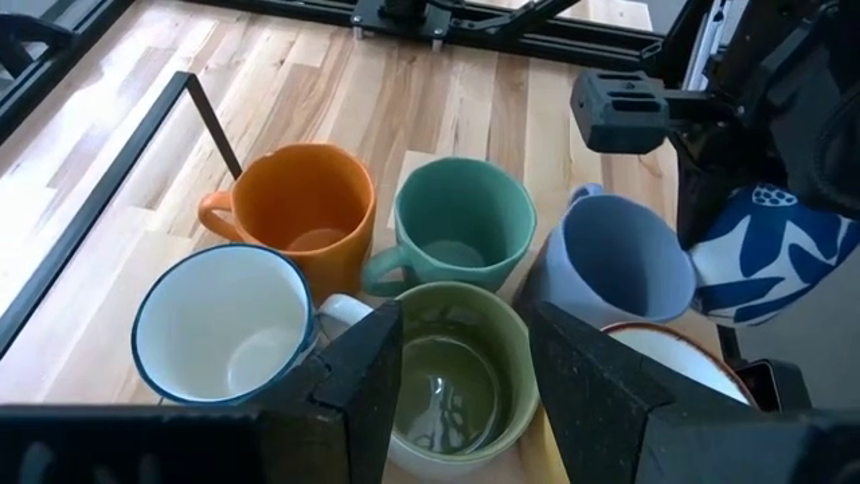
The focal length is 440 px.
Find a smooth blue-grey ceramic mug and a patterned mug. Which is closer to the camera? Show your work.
Smooth blue-grey ceramic mug: at (610, 270), depth ≈ 31.6 cm
Patterned mug: at (777, 244), depth ≈ 23.0 cm
Depths: 23.0 < 31.6
Answer: patterned mug
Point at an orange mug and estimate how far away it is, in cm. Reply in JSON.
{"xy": [300, 200], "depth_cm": 31.2}
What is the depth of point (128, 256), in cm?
39.3
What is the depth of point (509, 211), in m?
0.30
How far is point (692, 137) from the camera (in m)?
0.22
